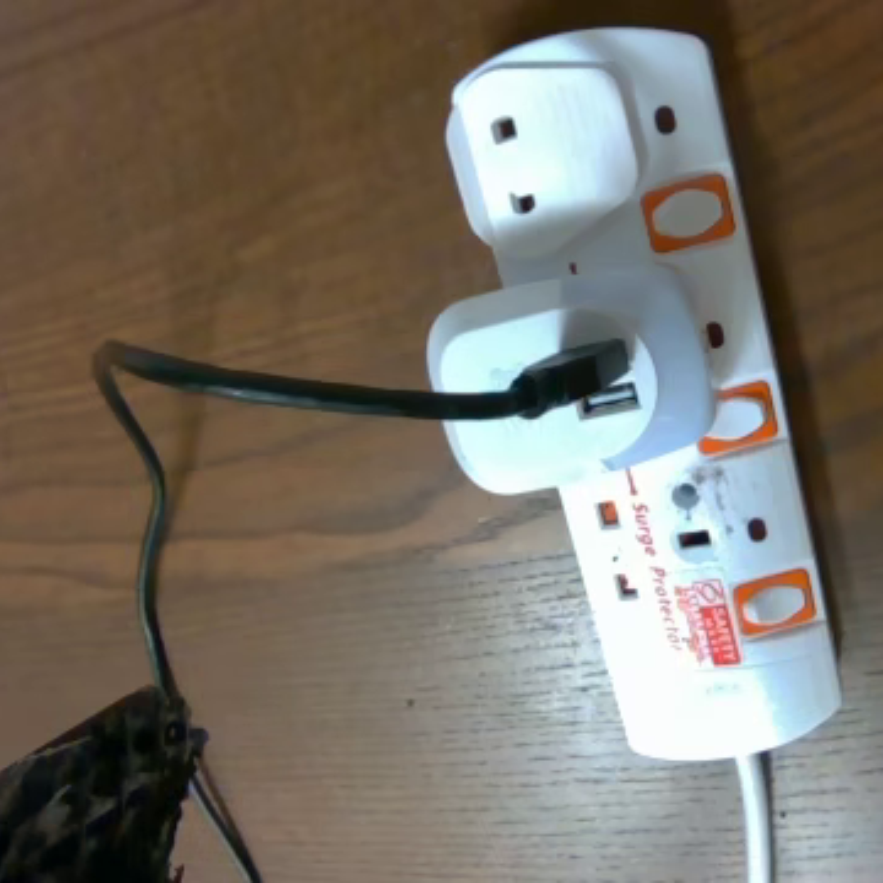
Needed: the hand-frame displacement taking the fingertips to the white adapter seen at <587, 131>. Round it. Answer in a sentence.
Move 0.01 meters to the right, 0.06 meters up and 0.14 meters forward.

